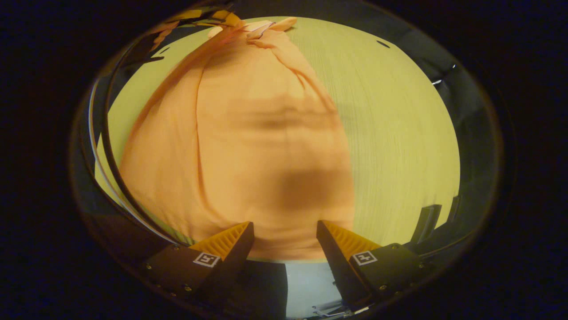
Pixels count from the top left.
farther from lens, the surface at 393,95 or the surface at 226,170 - The surface at 393,95.
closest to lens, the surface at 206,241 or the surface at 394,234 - The surface at 206,241.
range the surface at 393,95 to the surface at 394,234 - 0.23 meters.
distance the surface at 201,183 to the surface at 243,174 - 0.05 meters.
